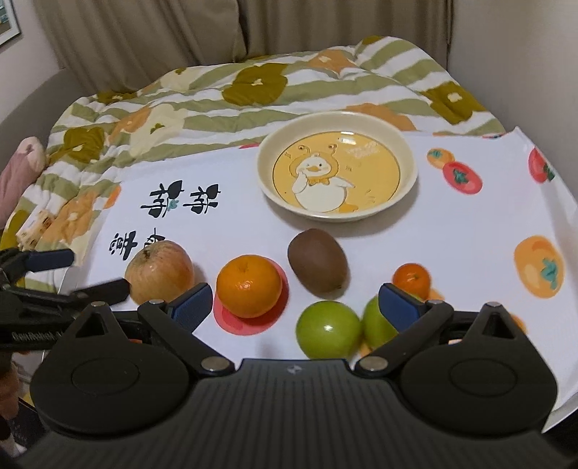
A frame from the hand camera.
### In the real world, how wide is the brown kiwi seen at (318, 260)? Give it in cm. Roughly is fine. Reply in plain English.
Edge to edge, the brown kiwi seen at (318, 260) spans 5 centimeters.

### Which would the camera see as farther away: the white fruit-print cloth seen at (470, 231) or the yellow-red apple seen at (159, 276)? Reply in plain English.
Of the two, the white fruit-print cloth seen at (470, 231) and the yellow-red apple seen at (159, 276), the farther is the white fruit-print cloth.

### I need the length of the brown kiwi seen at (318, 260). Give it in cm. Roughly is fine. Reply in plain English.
A ruler laid along the brown kiwi seen at (318, 260) would read about 7 centimeters.

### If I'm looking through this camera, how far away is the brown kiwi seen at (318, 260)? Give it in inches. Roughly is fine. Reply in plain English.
The brown kiwi seen at (318, 260) sits 9 inches from the camera.

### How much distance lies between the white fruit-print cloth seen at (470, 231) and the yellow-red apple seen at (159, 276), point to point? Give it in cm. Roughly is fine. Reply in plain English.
The distance from the white fruit-print cloth seen at (470, 231) to the yellow-red apple seen at (159, 276) is 33 centimeters.

